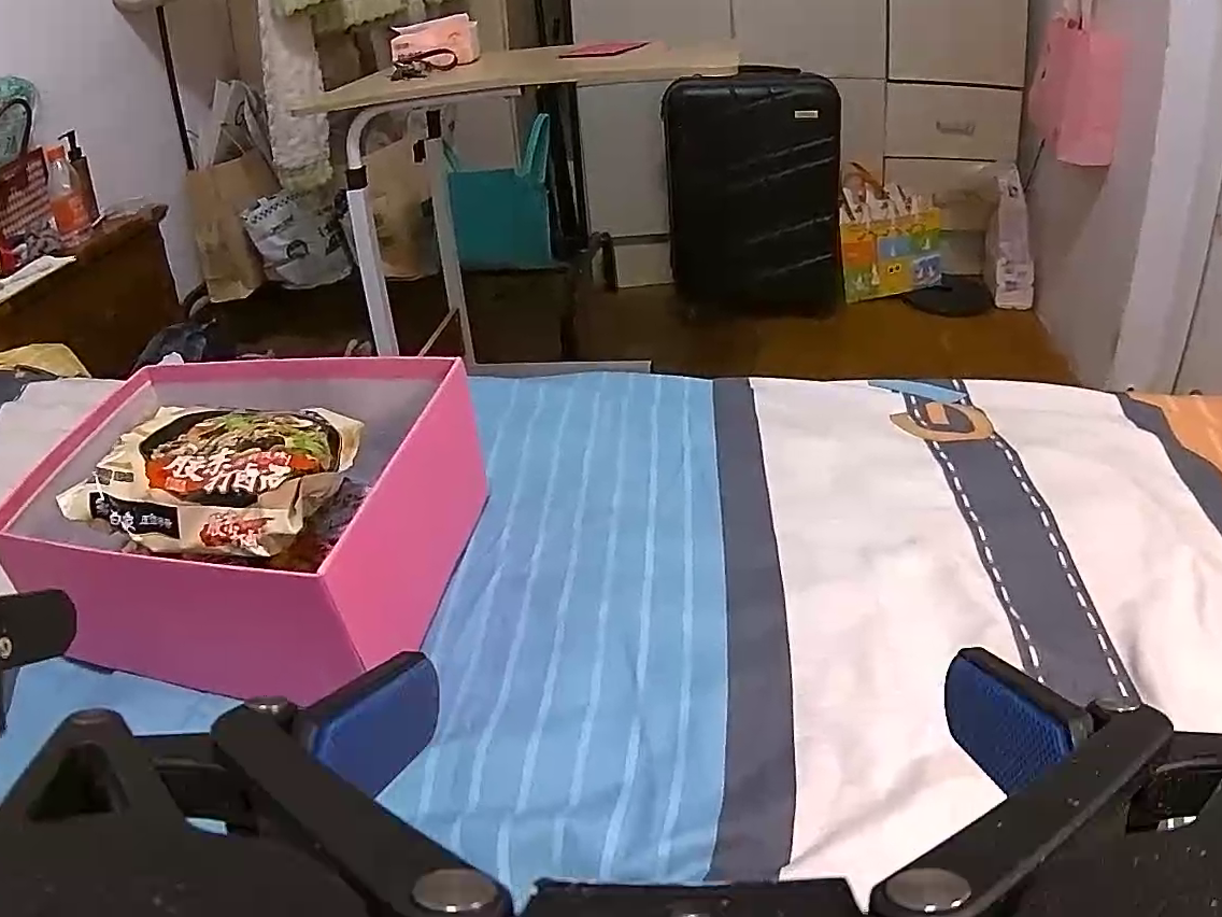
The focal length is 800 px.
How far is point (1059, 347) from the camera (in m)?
1.594
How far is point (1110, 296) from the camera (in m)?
1.317
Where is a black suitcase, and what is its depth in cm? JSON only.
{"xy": [751, 141], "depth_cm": 147.2}
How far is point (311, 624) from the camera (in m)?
0.343
